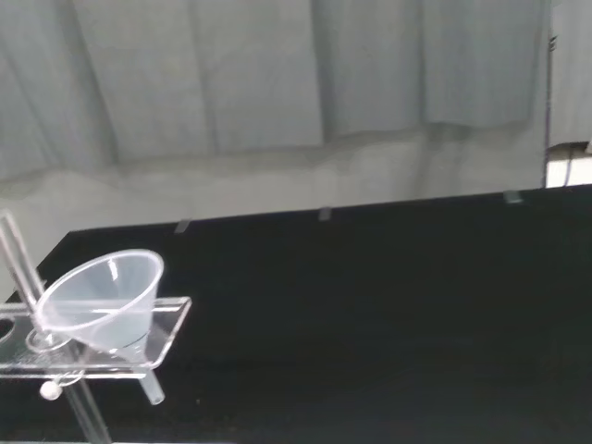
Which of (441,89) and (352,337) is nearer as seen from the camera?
(352,337)

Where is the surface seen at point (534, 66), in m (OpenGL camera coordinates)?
(0.480, 0.320, -1.161)

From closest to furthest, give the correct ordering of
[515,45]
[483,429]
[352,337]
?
[483,429]
[352,337]
[515,45]

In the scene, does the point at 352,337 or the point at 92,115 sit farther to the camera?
the point at 92,115

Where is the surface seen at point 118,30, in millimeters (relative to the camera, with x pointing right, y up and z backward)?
(-345, 371, -1095)

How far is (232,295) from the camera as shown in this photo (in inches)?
30.01

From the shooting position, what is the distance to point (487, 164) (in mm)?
1357

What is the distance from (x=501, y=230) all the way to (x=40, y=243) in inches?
46.51

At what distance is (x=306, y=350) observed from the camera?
64.5 centimetres

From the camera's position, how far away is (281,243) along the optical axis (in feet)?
2.85

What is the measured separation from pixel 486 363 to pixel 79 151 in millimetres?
977

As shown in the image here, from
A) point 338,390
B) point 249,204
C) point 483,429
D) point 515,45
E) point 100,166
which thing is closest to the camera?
point 483,429

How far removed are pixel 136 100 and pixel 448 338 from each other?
82.9cm

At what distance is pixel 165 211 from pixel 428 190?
0.66m

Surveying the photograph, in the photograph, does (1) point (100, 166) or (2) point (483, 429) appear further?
(1) point (100, 166)

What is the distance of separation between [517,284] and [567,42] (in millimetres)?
734

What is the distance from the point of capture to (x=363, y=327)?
66.6 centimetres

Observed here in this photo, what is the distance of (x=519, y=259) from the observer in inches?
29.36

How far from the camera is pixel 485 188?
1.39 m

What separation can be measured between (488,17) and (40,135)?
95.3cm

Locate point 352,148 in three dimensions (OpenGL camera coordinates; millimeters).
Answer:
(128, 176, -1330)

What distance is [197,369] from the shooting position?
2.108ft

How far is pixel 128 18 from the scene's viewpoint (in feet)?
3.55
